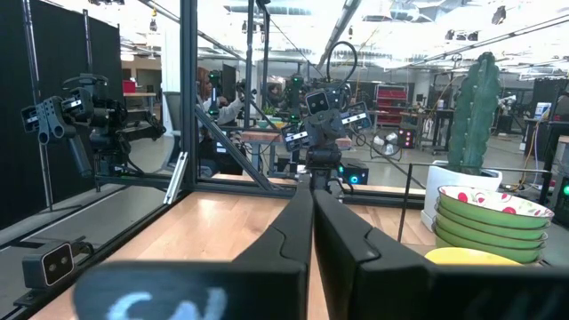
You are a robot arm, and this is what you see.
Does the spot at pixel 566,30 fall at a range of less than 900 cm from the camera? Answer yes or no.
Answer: Yes.
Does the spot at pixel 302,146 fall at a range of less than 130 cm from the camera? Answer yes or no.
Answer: Yes.
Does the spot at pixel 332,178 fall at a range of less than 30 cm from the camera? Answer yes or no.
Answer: No.
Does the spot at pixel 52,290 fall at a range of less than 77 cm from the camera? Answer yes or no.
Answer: Yes.
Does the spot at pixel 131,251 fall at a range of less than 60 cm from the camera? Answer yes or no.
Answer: Yes.
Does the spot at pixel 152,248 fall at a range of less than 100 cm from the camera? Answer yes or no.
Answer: Yes.
